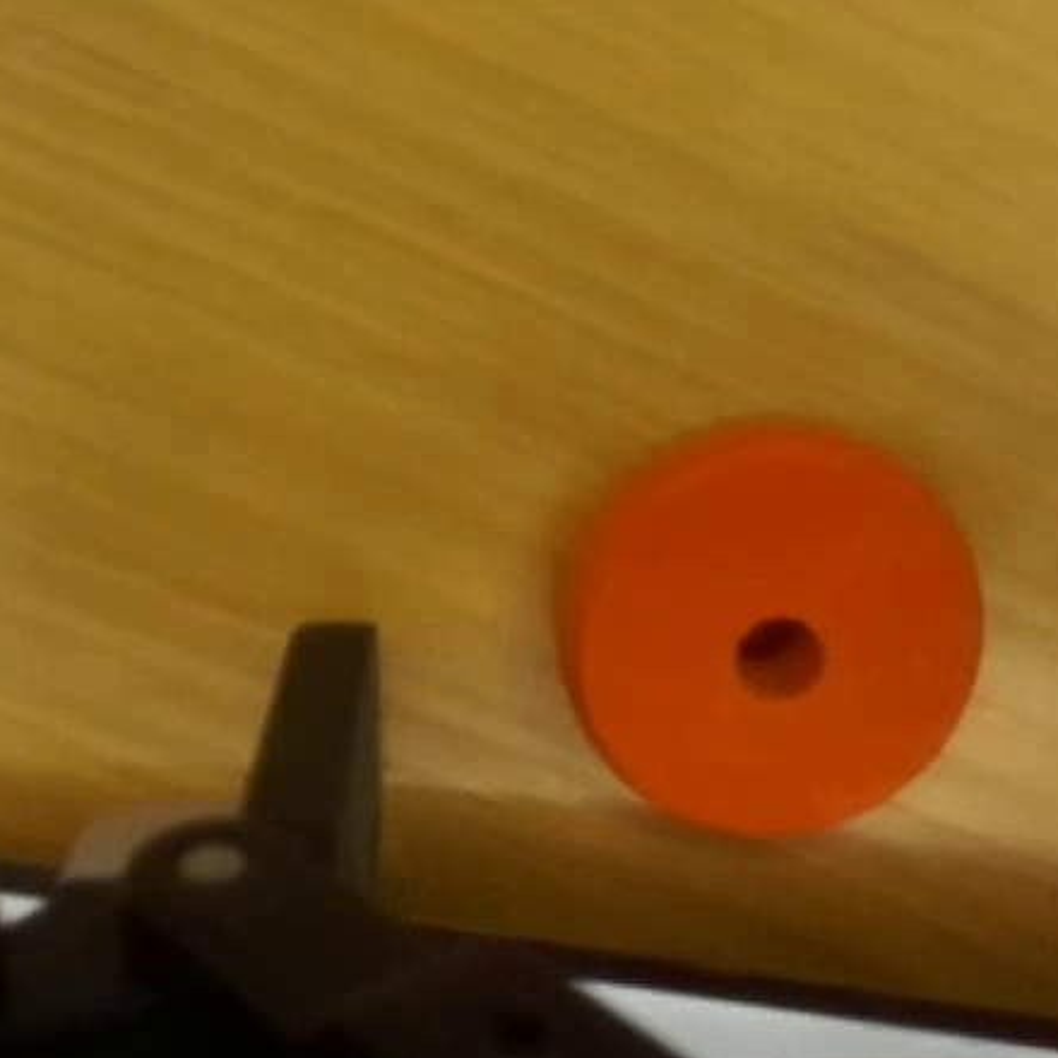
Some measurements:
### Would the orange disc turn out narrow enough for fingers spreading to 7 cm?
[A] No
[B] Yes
B

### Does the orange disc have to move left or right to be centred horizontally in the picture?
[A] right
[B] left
B

